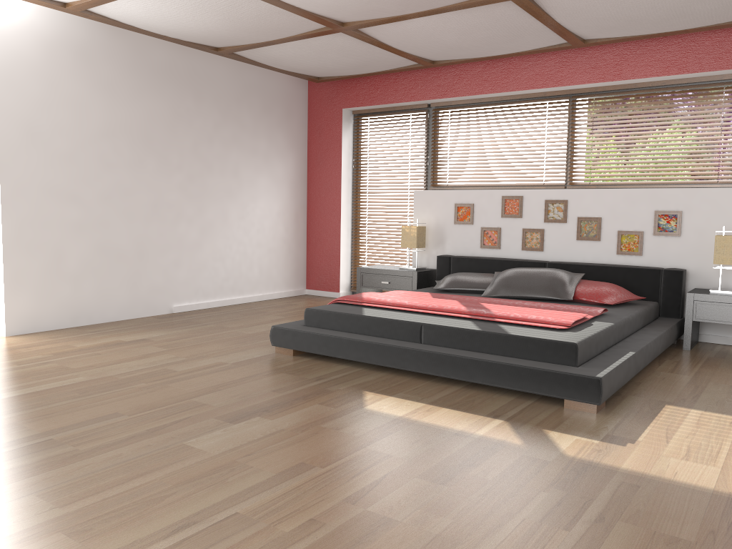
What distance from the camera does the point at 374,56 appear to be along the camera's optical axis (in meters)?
5.65

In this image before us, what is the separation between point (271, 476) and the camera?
90.2 inches

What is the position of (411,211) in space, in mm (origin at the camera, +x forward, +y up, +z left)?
(6762, 667, -484)

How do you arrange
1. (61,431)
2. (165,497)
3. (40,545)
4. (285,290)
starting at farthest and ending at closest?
(285,290) → (61,431) → (165,497) → (40,545)

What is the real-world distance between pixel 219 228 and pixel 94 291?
1442 mm

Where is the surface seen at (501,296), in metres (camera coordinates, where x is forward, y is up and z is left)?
(5.00, -0.17, -1.07)

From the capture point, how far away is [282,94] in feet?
22.6

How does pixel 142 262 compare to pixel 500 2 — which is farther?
pixel 142 262

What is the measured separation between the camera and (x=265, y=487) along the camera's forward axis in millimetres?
2197

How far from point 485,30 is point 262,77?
108 inches

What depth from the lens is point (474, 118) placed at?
20.8 feet

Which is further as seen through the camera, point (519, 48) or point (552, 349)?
point (519, 48)

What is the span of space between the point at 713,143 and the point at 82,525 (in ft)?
16.9

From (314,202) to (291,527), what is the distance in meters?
5.61

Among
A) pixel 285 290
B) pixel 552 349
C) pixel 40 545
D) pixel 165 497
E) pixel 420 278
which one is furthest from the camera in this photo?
pixel 285 290

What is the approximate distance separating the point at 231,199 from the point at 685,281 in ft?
13.8

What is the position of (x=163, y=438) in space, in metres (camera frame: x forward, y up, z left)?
(2.65, -0.69, 0.85)

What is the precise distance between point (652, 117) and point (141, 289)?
15.3ft

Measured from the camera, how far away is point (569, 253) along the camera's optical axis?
18.2ft

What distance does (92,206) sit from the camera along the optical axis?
518 cm

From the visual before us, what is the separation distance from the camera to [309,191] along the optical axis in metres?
7.32

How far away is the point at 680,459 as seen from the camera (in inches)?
99.6

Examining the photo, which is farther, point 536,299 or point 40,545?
point 536,299
